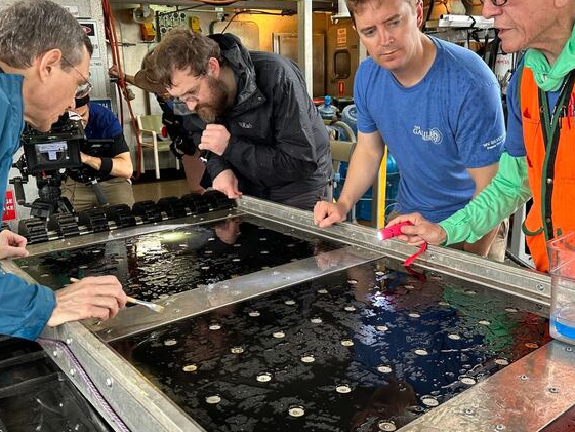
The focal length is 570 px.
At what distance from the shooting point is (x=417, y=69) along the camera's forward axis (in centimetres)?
202

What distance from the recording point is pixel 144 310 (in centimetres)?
128

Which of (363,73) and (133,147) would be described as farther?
(133,147)

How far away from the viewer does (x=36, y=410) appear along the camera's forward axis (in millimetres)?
1185

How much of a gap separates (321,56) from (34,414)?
8765mm

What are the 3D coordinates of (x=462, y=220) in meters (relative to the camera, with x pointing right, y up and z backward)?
(0.50, -0.01, -1.61)

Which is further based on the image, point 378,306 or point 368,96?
point 368,96

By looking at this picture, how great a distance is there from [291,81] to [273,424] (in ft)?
5.72

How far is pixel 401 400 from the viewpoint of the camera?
91cm

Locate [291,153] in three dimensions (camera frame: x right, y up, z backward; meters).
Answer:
(0.02, 0.26, -2.34)

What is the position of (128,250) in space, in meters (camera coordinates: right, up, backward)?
(-0.49, -0.11, -1.74)

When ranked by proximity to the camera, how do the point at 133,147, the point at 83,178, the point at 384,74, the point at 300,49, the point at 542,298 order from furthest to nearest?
the point at 133,147 → the point at 300,49 → the point at 83,178 → the point at 384,74 → the point at 542,298

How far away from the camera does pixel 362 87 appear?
7.40ft

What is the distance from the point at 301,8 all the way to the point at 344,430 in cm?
509

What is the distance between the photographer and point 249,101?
7.62ft

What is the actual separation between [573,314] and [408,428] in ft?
1.50

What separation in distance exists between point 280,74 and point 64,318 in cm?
153

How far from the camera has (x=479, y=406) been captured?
869 millimetres

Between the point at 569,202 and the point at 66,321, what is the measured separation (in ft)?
4.00

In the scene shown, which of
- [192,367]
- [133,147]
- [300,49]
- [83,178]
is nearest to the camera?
[192,367]

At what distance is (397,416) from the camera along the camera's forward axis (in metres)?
0.87

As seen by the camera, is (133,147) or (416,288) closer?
(416,288)

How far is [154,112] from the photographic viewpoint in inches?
343
